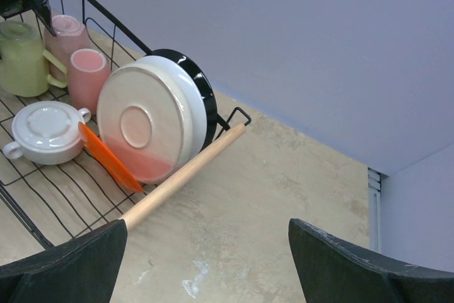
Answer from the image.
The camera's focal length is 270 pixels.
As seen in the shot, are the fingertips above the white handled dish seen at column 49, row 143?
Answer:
No.
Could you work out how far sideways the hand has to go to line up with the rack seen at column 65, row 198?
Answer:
Around 0.234m to the left.
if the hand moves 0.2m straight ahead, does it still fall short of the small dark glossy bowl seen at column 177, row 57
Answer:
yes
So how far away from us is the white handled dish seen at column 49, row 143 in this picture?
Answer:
Roughly 0.432m.
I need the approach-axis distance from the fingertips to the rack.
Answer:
0.204m or so.
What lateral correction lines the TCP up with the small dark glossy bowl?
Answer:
From here, 0.047m to the left.
